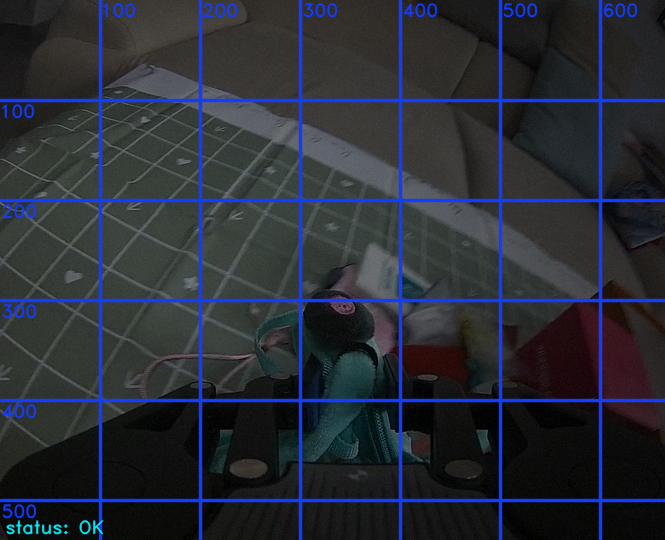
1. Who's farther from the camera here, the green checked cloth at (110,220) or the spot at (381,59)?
the spot at (381,59)
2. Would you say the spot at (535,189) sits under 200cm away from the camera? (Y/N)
Y
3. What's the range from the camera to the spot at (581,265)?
about 66.0cm
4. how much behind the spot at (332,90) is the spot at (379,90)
about 10.9cm
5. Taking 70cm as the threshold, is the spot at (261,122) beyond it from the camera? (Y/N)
N
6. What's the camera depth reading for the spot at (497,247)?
about 52.4cm
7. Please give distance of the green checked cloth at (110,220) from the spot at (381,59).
about 101.8cm
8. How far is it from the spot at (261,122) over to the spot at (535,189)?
about 66.1cm
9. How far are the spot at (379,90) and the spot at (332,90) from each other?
about 16.7cm
